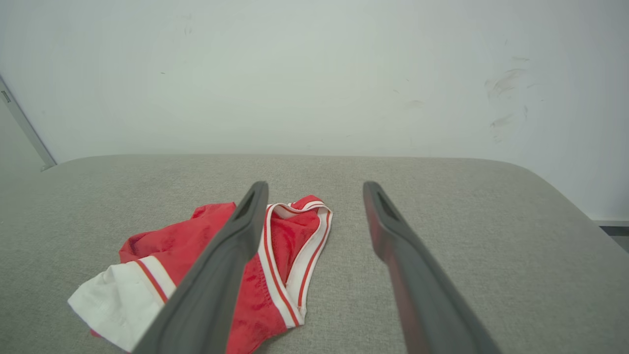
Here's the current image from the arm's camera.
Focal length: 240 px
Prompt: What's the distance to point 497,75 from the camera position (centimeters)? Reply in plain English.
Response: Point 497,75 sits 52.9 cm from the camera.

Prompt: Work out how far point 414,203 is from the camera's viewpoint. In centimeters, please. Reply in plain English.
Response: The z-distance from the camera to point 414,203 is 34.9 cm.

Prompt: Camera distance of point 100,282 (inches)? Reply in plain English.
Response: The estimated depth of point 100,282 from the camera is 7.7 in.

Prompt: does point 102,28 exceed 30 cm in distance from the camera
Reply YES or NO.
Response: YES

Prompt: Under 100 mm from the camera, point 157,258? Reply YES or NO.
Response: NO

